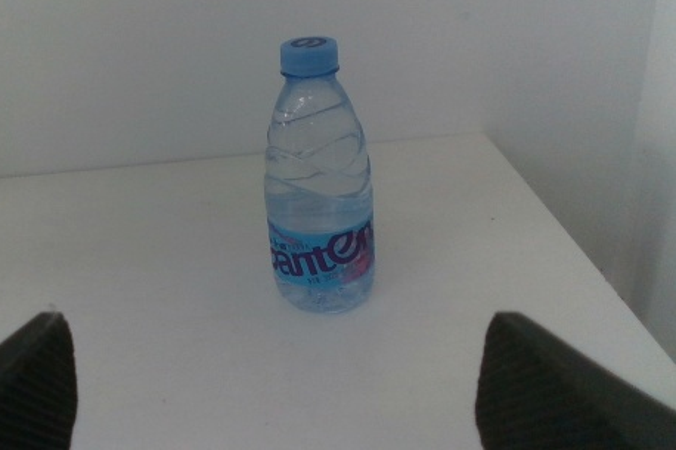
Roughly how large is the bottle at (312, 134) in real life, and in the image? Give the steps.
Real span ≈ 16.4 cm
Edge pixels: (304, 37), (328, 312)
Apparent span = √((328 - 304)² + (312 - 37)²) = 276 px
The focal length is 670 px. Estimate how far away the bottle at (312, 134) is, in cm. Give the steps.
Distance = focal length · real span / apparent span = 670 · 16.4 / 276 = 39.8 cm
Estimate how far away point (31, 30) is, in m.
0.601
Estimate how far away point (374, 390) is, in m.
0.355
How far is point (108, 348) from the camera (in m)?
0.404
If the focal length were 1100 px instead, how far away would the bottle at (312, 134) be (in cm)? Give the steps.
Distance = focal length · real span / apparent span = 1100 · 16.4 / 276 = 65.4 cm
